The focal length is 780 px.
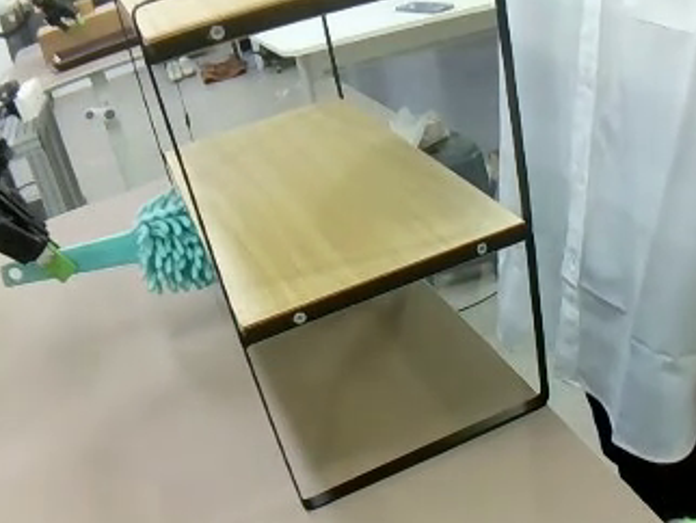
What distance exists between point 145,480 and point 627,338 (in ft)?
1.531

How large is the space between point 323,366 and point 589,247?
28.3cm

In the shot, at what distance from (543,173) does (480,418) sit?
0.333m

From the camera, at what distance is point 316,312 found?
485mm

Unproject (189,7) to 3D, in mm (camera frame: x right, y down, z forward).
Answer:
(-92, -145, 425)

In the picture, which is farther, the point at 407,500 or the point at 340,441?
the point at 340,441

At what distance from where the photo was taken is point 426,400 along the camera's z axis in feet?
2.056

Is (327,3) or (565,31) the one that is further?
(565,31)

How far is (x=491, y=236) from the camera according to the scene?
1.665 ft

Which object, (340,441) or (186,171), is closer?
(340,441)

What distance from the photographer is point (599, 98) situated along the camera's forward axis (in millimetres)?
673

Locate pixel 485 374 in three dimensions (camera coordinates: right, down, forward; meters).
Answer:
(0.114, 0.095, 0.640)

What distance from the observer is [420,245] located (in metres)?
0.516

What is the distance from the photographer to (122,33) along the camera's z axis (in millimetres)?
2405

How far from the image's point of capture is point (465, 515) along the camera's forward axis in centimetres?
50.9

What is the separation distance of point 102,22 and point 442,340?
7.214ft

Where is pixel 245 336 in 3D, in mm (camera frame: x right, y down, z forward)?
(-64, 45, 476)

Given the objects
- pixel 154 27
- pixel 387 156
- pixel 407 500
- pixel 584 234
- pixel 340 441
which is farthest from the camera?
pixel 584 234

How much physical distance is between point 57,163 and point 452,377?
7.806 ft

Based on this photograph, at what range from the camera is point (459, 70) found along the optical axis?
12.850 ft

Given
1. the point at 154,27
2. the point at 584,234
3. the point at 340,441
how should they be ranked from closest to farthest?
the point at 154,27, the point at 340,441, the point at 584,234

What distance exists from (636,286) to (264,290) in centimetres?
36.9

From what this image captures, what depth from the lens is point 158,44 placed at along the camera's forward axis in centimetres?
38.6
